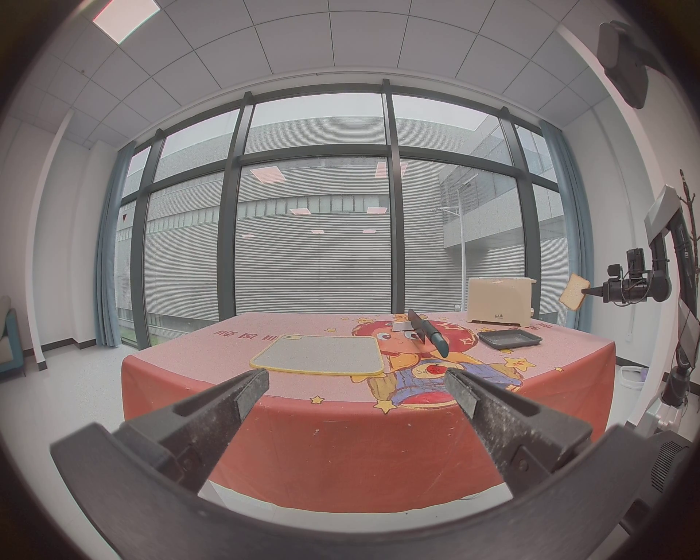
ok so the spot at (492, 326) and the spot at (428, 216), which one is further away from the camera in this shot the spot at (428, 216)
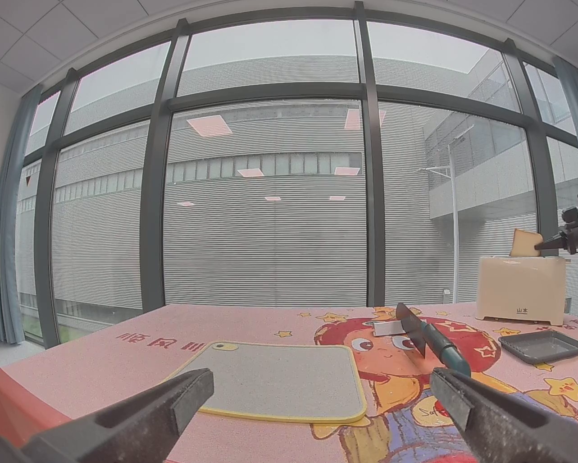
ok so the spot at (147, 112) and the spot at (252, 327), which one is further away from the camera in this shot the spot at (147, 112)
